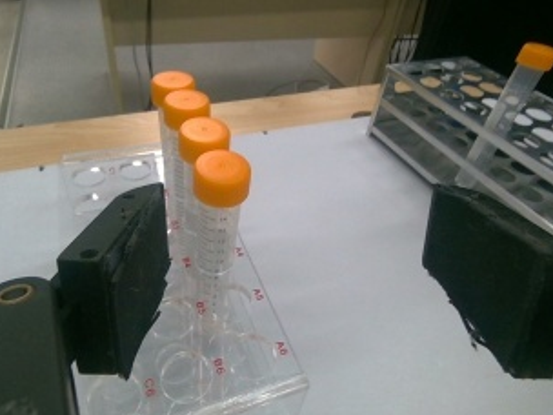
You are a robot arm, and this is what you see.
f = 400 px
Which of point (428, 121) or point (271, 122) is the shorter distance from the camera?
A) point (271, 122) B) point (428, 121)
B
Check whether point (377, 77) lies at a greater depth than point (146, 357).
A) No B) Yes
B
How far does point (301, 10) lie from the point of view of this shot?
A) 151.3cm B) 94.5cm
A
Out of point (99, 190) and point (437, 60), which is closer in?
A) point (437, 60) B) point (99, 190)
B
